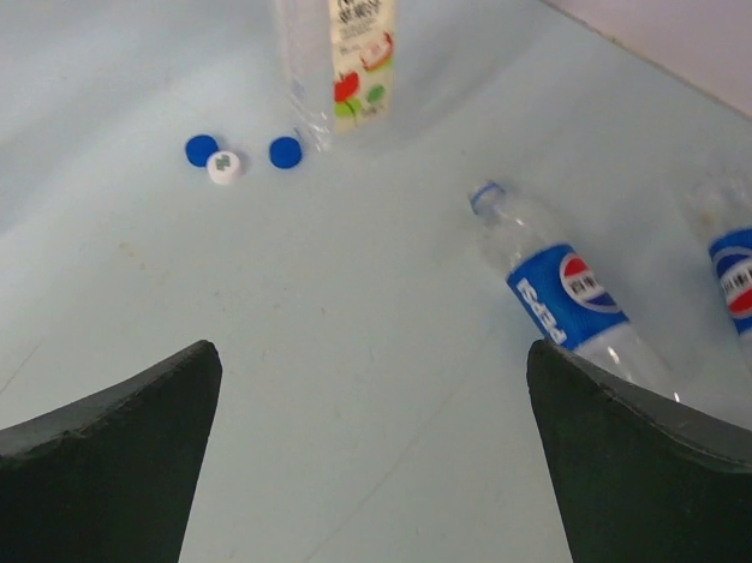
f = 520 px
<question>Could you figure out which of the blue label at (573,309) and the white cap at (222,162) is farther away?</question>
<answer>The white cap</answer>
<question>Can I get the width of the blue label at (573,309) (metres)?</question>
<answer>About 0.072 m</answer>
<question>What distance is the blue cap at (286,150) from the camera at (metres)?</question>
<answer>About 0.480 m</answer>
